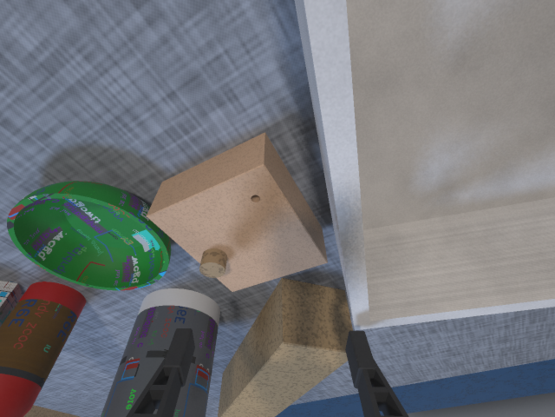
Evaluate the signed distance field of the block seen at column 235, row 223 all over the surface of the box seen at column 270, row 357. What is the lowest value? 3.7 cm.
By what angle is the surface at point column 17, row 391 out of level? 90 degrees.
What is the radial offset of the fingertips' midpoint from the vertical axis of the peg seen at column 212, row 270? 3.2 cm.
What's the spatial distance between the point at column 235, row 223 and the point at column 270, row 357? 11.6 cm.
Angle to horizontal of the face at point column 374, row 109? 0 degrees.
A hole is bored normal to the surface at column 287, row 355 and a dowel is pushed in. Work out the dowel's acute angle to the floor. 90 degrees.
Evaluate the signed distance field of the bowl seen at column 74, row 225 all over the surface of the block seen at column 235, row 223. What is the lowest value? 0.6 cm.
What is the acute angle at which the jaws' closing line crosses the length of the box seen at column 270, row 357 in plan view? 72 degrees.
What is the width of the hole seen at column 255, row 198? 0.4 cm.
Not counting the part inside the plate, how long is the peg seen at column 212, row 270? 1.0 cm.
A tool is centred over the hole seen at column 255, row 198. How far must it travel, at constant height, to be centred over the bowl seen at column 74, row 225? 10.1 cm.
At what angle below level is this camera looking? 48 degrees.
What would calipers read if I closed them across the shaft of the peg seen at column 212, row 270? 1.4 cm.
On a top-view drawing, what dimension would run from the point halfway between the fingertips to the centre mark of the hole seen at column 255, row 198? 4.7 cm.
